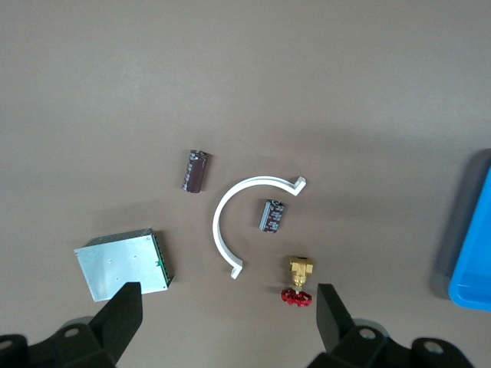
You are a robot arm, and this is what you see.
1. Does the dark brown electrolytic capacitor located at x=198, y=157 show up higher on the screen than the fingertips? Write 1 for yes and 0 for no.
1
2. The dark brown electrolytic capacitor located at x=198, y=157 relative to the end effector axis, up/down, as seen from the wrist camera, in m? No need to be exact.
0.08 metres up
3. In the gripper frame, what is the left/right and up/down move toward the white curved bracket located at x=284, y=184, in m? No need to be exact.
0.06 metres right, 0.04 metres up
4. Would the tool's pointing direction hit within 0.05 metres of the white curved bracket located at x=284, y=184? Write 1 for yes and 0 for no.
0
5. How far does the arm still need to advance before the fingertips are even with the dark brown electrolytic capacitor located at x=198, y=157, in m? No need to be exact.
About 0.28 metres
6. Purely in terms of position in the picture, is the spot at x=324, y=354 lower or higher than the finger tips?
Lower
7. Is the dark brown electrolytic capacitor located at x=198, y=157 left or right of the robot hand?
Left
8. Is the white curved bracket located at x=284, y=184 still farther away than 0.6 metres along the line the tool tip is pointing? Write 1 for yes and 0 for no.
0
